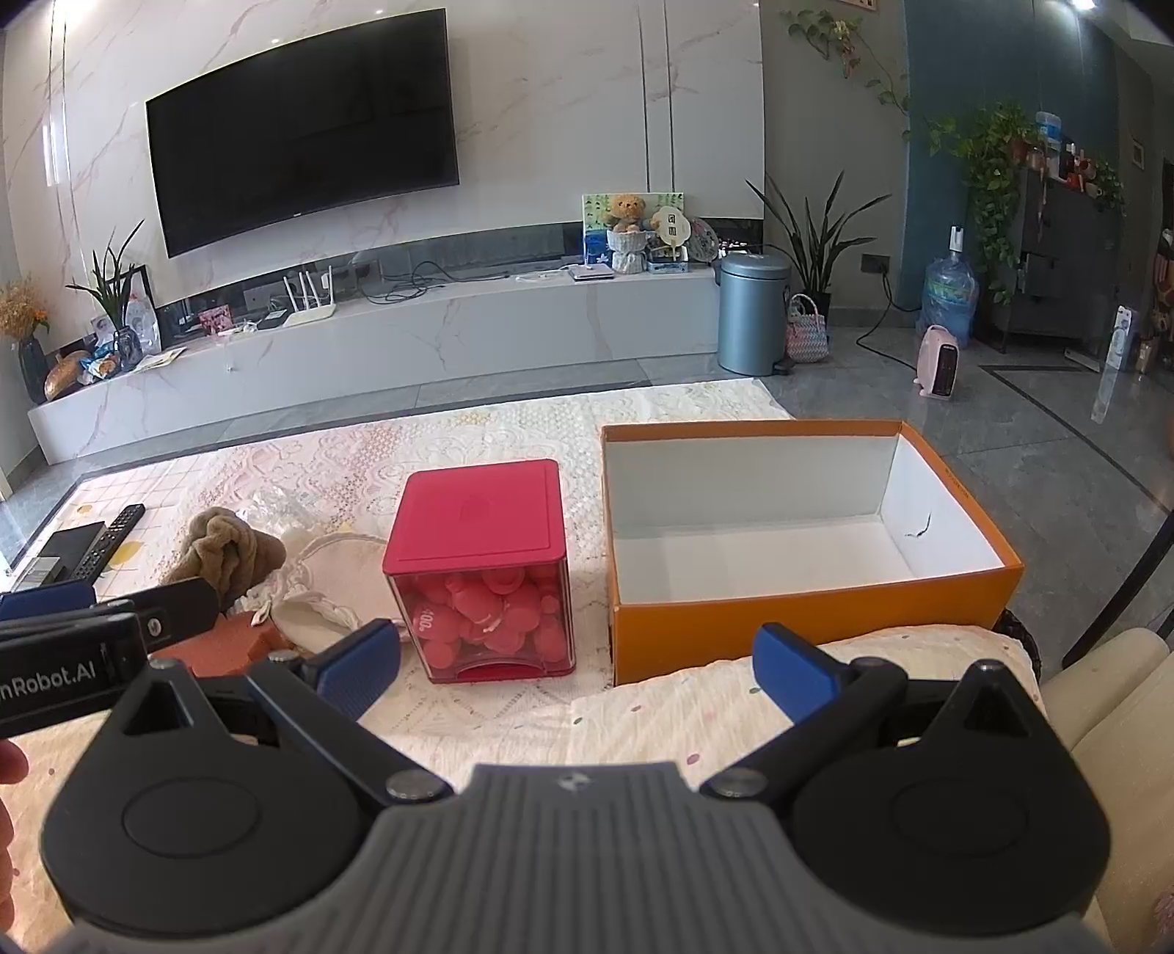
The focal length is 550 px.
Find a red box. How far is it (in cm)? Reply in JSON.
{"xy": [475, 561], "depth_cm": 30.9}
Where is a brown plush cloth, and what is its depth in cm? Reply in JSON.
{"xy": [226, 551], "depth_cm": 35.9}
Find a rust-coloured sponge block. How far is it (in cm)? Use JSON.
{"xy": [221, 650], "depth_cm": 30.0}
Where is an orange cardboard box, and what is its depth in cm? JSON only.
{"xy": [829, 531], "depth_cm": 48.7}
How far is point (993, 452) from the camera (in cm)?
129.9
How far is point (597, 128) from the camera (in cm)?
164.2
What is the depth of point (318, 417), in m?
1.726
